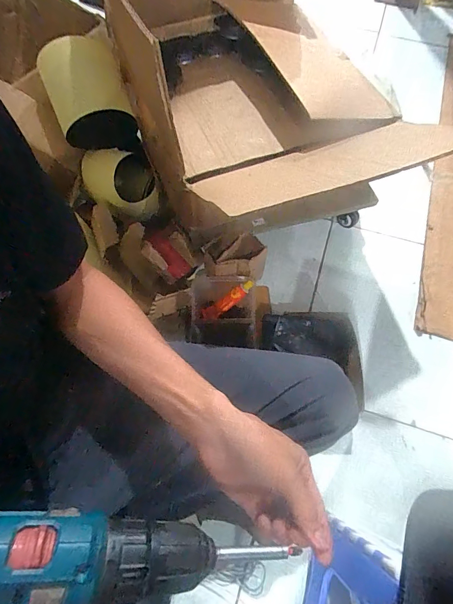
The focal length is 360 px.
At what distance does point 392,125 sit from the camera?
632 millimetres

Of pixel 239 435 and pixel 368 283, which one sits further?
pixel 368 283

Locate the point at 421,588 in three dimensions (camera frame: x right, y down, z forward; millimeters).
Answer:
(139, 203, 258)

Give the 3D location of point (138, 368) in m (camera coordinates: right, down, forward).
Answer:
(-0.087, 0.066, 0.359)

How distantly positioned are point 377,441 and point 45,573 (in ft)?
1.90

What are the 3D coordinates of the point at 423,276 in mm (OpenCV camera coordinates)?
(408, -53, 753)

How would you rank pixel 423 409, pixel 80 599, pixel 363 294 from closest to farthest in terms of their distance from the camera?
pixel 80 599, pixel 423 409, pixel 363 294

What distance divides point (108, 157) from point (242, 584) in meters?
0.77

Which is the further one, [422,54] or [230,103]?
[422,54]

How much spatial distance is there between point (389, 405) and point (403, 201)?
1.344 ft

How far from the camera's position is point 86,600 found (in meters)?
0.21

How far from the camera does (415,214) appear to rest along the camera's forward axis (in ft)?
2.48

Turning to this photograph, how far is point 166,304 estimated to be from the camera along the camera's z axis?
64.7 cm

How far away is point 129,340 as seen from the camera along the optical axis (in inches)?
14.53

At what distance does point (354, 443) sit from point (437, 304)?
334mm

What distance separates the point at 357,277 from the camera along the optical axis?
30.37 inches

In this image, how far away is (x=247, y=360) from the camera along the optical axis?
0.47 metres

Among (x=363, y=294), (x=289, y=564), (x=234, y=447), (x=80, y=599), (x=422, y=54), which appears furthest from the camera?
(x=422, y=54)

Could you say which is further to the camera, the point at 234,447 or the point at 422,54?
the point at 422,54

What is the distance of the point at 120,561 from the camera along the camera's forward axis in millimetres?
212

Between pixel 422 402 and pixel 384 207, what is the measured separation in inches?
15.73

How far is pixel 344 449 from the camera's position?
0.63 metres

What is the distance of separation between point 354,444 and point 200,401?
1.370 ft
